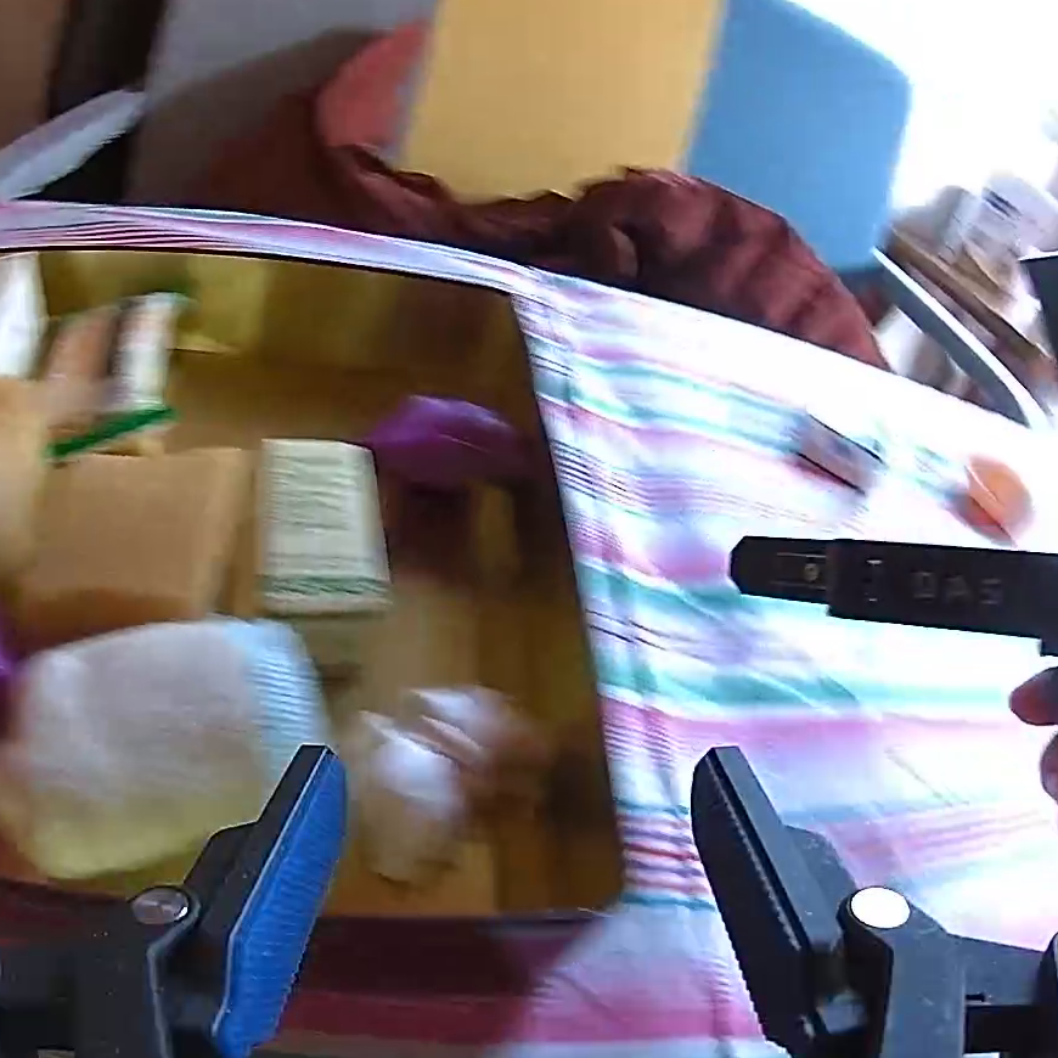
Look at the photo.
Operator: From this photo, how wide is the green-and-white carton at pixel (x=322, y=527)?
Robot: Approximately 3.5 centimetres.
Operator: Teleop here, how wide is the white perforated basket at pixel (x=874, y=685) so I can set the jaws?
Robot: Not in the image.
